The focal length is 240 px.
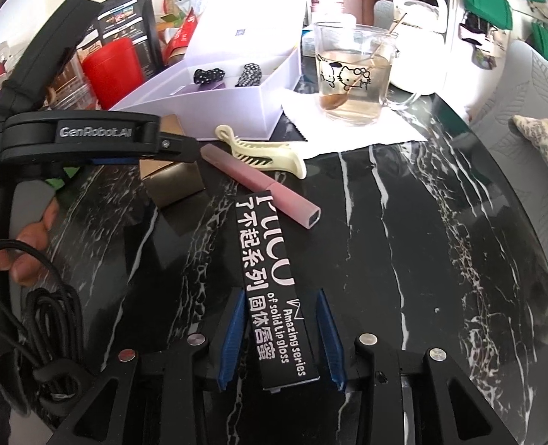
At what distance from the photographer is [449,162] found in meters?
0.190

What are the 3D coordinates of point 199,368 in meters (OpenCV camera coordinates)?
(-0.025, 0.048, 0.065)

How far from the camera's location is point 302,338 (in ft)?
0.317

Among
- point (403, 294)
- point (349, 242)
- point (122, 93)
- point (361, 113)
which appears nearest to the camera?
point (403, 294)

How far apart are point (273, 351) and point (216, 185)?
0.468 ft

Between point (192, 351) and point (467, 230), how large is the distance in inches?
7.74

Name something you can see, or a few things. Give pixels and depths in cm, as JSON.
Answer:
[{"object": "slim pink box", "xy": [264, 183], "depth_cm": 17.1}, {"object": "cream hair clip", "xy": [264, 152], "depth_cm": 18.4}, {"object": "long black lip gloss box", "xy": [272, 288], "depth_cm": 11.4}]

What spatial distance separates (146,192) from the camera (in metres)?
0.203

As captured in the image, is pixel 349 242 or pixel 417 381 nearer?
pixel 417 381

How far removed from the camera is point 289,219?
165mm

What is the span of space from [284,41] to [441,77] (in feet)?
0.890

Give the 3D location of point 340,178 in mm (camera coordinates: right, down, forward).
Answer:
(53, -36, 185)

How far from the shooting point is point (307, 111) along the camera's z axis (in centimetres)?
25.7

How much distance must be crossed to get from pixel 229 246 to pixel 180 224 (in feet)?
0.155

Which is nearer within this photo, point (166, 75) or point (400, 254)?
point (400, 254)

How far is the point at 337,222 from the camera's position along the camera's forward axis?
0.159m

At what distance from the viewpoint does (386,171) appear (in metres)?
0.186

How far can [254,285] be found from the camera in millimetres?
116
